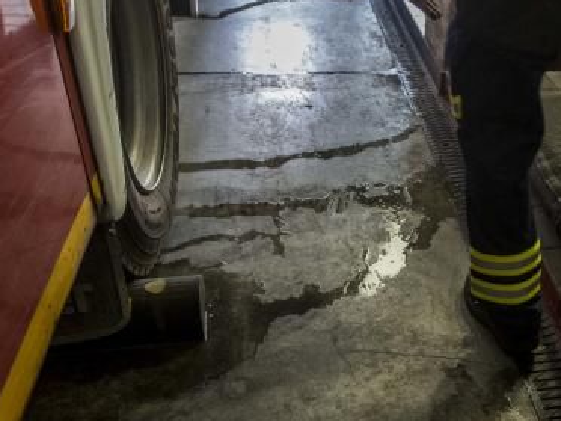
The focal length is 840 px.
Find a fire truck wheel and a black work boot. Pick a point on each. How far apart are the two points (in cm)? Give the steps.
Fire truck wheel: pixel (141, 67), depth ≈ 183.0 cm
Black work boot: pixel (508, 328), depth ≈ 153.8 cm
Offset across the image ≈ 94.5 cm
Depth offset = 183.0 - 153.8 = 29.2 cm
Distance = sqrt(offset across the image^2 + depth offset^2) = sqrt(94.5^2 + 29.2^2) = 98.9 cm
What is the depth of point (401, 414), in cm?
150.6
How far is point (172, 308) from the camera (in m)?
1.58
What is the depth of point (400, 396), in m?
1.54
